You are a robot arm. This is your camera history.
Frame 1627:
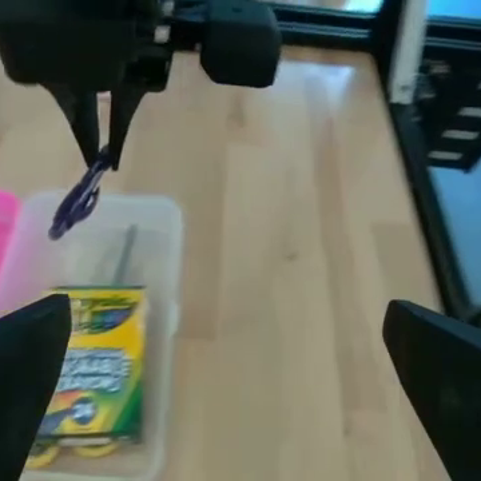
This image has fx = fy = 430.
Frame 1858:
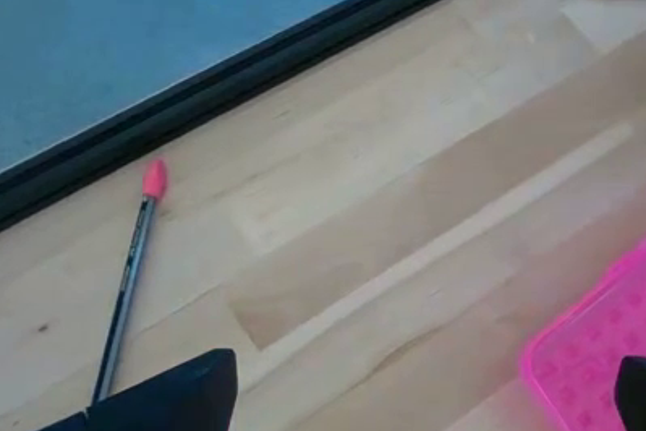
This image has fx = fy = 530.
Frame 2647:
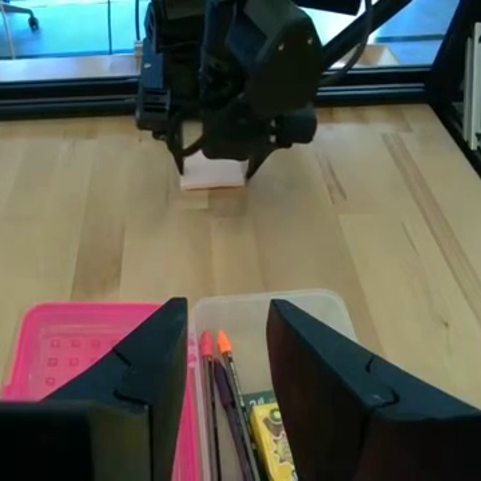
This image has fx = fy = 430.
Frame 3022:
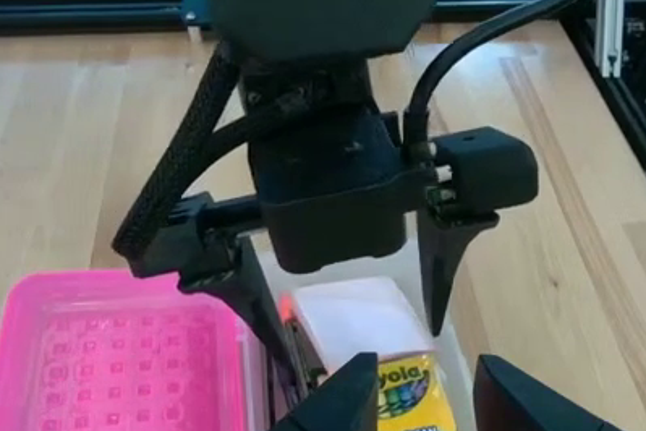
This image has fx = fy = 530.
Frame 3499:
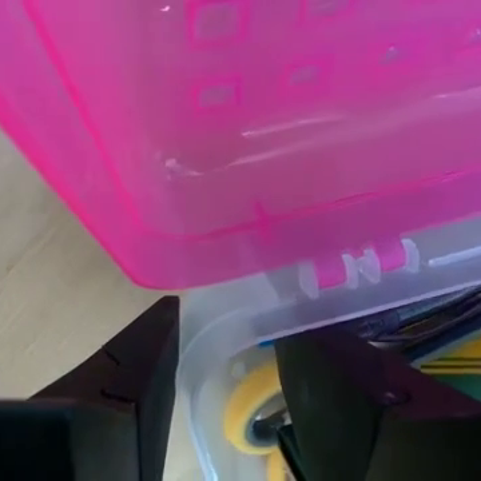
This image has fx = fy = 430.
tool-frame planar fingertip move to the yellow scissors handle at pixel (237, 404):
Right: 0.2 cm, down: 2.3 cm
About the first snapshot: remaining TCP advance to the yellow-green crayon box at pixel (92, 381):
12.9 cm
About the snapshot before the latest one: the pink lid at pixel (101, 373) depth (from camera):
33.7 cm
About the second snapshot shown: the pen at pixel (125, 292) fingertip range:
24.6 cm
